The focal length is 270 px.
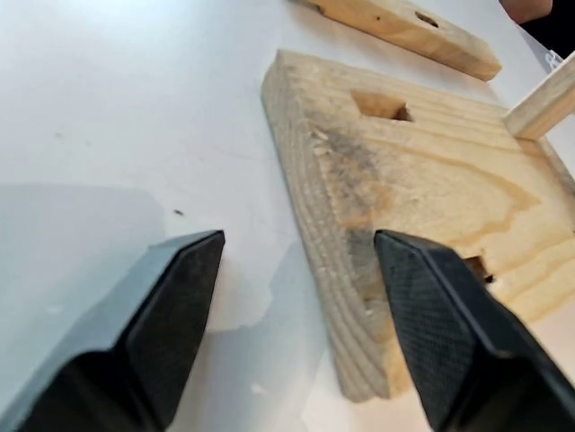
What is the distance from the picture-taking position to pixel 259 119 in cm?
13.5

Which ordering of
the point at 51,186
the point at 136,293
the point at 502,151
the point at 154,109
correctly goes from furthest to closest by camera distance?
the point at 502,151 → the point at 154,109 → the point at 51,186 → the point at 136,293

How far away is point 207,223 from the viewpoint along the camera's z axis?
10.1cm

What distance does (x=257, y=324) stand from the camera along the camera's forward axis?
0.301 ft

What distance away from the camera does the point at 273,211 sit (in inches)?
4.59

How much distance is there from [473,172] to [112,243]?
163 millimetres

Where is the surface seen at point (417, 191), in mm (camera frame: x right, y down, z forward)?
(55, -17, 119)

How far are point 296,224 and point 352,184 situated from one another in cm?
3.0

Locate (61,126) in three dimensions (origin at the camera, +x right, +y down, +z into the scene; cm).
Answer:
(-7.8, -3.5, 9.2)

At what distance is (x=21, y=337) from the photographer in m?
0.07

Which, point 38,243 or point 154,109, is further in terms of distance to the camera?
point 154,109

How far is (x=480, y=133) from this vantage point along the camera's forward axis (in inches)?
6.53

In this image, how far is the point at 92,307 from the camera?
70mm

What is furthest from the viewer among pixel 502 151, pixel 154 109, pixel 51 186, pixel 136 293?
pixel 502 151

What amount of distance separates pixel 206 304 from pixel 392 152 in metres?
0.10

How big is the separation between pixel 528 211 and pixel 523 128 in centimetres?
7.4

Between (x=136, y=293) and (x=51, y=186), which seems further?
(x=51, y=186)

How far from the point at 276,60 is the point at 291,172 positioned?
56mm

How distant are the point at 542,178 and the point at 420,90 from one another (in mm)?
96

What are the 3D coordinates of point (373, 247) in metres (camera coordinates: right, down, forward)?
(0.030, 0.006, 0.098)

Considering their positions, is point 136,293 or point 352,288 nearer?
point 136,293

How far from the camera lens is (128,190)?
93 mm

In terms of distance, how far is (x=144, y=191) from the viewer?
95 millimetres
